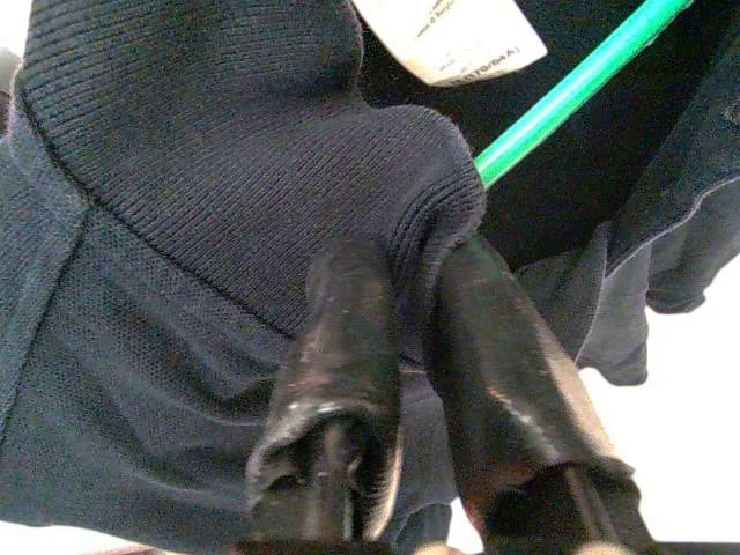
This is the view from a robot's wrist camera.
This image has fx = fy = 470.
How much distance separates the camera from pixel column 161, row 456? Roughly 0.130 m from the viewpoint.
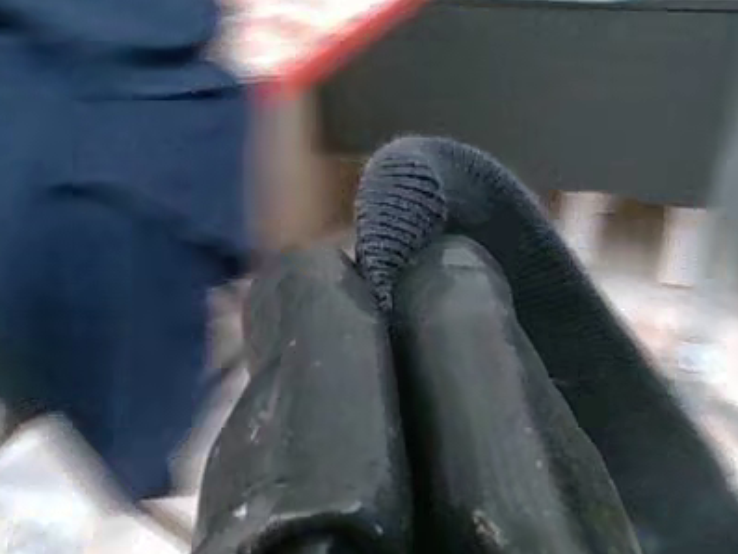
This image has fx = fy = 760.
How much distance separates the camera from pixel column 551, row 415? Roughly 0.063 m from the viewpoint.
